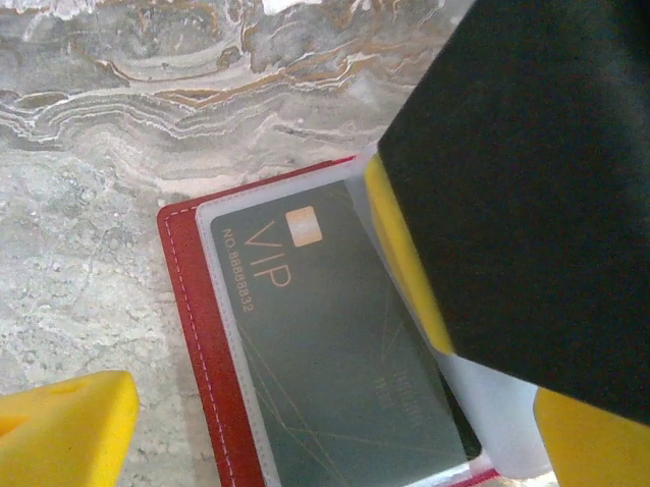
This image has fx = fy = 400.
farthest of the surface at [527, 26] and the surface at [248, 336]:
the surface at [248, 336]
the surface at [591, 424] distance to camera:
73mm
the surface at [273, 375] depth value:
113mm
estimated depth of the surface at [159, 101]:
137mm
